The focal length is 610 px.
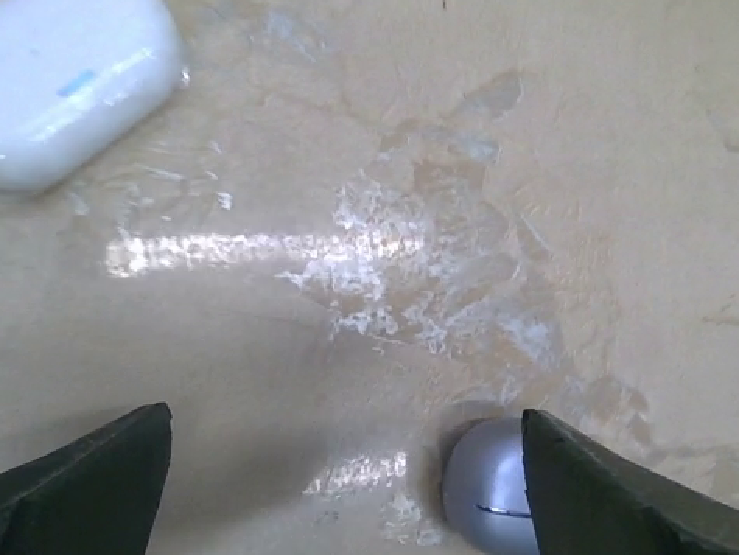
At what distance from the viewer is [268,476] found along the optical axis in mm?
183

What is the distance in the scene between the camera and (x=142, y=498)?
5.10 inches

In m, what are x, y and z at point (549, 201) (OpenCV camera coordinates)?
(0.069, -0.029, 0.232)

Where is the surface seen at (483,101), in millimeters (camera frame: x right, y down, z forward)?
(41, -63, 222)

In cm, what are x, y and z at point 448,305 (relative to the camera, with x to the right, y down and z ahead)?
(2.8, 1.0, 21.1)

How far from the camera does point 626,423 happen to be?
24.1cm

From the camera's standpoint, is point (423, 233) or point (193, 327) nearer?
point (193, 327)

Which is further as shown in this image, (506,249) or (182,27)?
(506,249)

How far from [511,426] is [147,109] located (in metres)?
0.145

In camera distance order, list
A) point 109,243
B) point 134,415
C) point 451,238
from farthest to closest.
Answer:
1. point 451,238
2. point 109,243
3. point 134,415

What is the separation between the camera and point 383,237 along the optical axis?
203 mm

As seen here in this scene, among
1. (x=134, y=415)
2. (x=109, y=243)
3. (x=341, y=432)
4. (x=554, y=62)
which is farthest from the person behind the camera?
(x=554, y=62)

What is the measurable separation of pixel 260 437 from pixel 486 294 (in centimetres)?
9.3

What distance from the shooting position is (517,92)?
229mm

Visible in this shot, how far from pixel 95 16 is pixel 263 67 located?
0.053 metres

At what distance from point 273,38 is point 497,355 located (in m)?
0.130

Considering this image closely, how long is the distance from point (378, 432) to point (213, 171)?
0.097 metres

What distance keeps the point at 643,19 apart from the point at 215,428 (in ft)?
0.768

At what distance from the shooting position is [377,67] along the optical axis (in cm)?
20.7

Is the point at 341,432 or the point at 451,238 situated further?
the point at 451,238

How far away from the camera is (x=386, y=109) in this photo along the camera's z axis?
20.7 cm

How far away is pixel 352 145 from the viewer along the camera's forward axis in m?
0.201

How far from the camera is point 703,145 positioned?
0.267 meters
